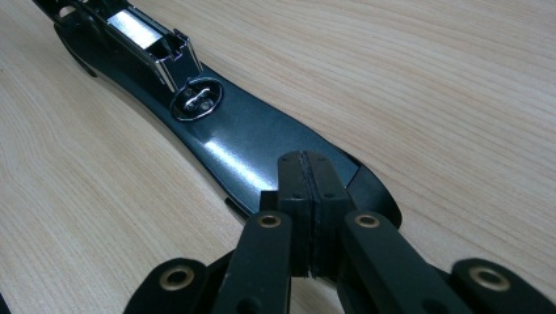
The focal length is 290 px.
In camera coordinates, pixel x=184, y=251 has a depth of 122 mm.
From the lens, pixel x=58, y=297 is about 118 mm away.
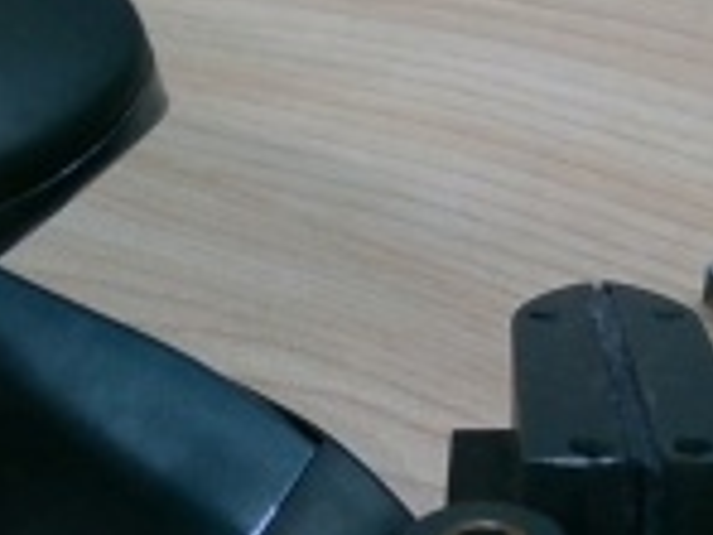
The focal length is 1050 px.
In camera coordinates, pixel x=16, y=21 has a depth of 81 mm.
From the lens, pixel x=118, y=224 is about 212 mm away.
